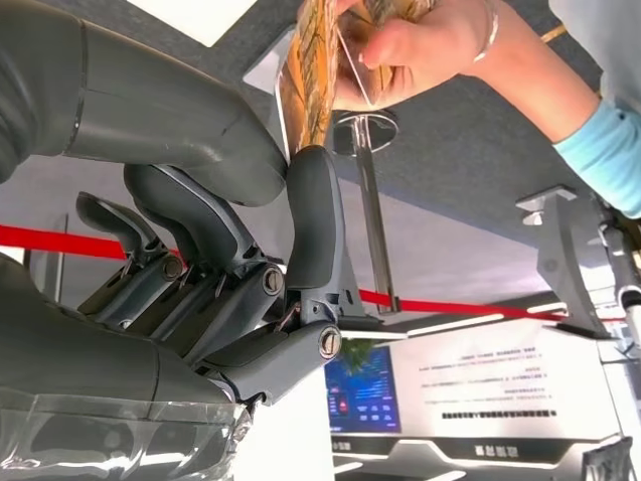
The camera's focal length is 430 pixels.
> Is pixel (x=443, y=125) less than 15 ft from the camera? Return a boolean.
true
> Is pixel (x=410, y=199) less than 20 ft from the camera? Return a boolean.
true
> Is pixel (x=464, y=179) less than 5 ft from the camera? Return a boolean.
false
> Is pixel (x=442, y=106) less than 12 ft from the camera? Return a boolean.
true
> Is pixel (x=481, y=207) less than 6 ft from the camera? Return a boolean.
false
> Is pixel (x=475, y=195) less than 7 ft from the camera? Return a boolean.
false
